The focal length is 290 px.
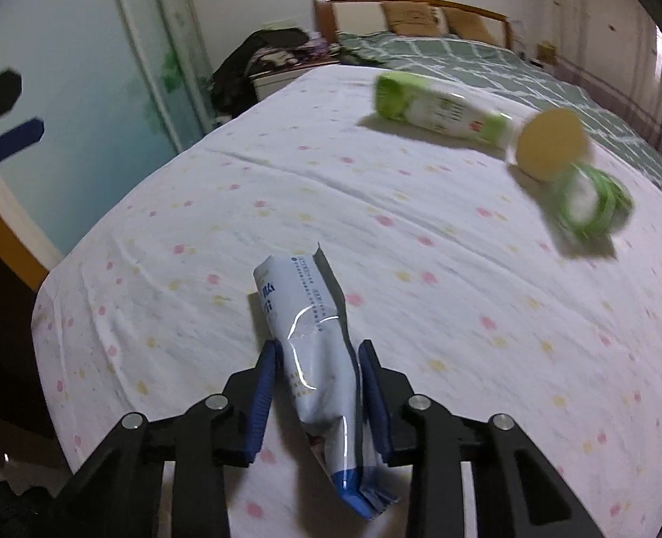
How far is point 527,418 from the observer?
0.315 feet

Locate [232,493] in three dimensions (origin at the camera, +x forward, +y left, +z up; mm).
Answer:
(89, 42, -98)

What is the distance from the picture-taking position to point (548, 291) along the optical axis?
13.5cm

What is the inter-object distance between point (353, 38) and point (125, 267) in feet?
7.227

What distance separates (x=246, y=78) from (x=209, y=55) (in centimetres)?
49.9

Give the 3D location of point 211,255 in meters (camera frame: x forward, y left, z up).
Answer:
(0.176, 0.079, 0.009)

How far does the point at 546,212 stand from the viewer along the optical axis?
0.574ft

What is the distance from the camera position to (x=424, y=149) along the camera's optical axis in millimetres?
232

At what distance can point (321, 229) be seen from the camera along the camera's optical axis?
0.588 ft

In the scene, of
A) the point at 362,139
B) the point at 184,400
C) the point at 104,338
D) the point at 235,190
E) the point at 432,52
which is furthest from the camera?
the point at 432,52

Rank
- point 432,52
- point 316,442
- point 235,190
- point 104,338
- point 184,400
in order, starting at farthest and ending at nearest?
point 432,52, point 235,190, point 104,338, point 184,400, point 316,442

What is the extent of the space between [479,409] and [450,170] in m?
0.182

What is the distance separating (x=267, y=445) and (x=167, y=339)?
0.277 feet

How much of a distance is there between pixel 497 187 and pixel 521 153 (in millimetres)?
59

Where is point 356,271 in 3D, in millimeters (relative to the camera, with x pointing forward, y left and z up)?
(157, -14, -1)

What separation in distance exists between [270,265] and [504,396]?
0.125 m

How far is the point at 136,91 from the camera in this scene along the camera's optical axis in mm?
523

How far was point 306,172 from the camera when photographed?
223 mm

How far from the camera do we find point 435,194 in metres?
0.193

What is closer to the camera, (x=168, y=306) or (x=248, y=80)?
(x=168, y=306)

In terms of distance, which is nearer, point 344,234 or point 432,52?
point 344,234

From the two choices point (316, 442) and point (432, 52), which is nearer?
point (316, 442)

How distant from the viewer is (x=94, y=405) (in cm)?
11.3
